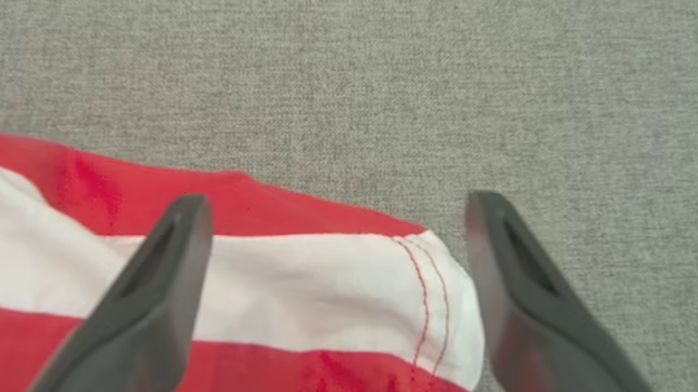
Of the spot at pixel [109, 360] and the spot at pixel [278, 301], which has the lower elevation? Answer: the spot at pixel [278, 301]
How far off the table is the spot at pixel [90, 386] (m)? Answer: 0.096m
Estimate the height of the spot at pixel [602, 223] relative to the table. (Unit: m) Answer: 0.000m
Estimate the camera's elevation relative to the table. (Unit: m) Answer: 0.172m
